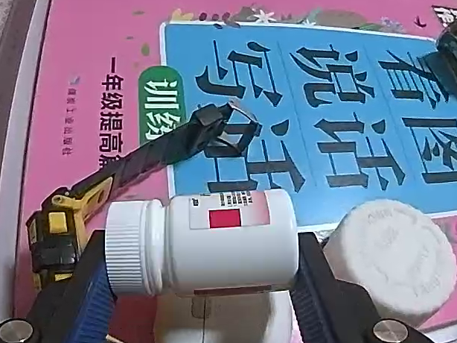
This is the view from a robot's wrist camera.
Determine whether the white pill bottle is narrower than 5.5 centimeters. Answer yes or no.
Yes.
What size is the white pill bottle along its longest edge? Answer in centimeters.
4.6 centimeters.
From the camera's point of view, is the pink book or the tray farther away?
The pink book.
